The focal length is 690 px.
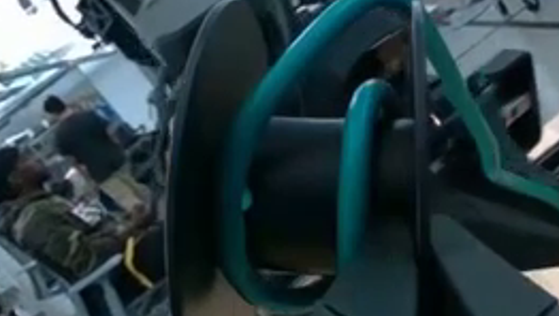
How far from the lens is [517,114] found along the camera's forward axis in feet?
1.167

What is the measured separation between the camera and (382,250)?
0.086m

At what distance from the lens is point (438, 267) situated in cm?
8.3

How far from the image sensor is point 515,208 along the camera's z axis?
10.19 inches

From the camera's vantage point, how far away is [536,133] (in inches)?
14.87

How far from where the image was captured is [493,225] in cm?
25.6

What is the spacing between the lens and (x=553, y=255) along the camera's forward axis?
25.7cm

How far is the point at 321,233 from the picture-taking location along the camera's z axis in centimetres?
16.8

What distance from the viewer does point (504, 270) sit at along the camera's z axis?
7.9 centimetres
